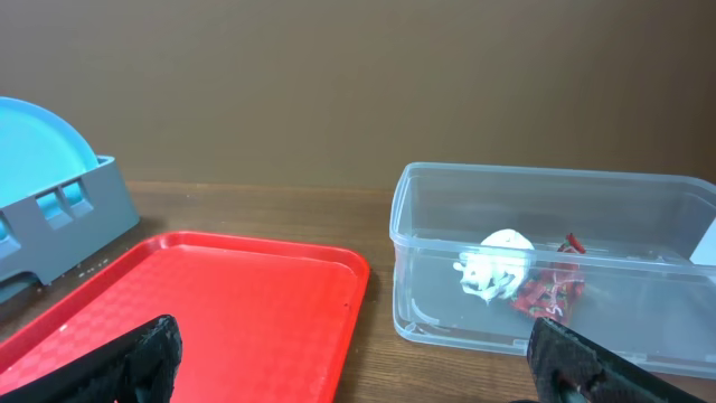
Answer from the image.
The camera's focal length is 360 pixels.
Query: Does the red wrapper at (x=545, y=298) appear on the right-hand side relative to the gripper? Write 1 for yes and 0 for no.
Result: 1
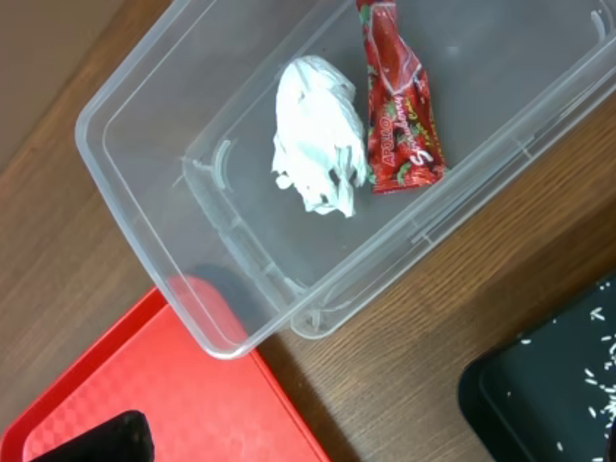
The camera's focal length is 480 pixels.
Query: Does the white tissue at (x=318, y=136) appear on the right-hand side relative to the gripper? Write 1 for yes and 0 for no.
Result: 0
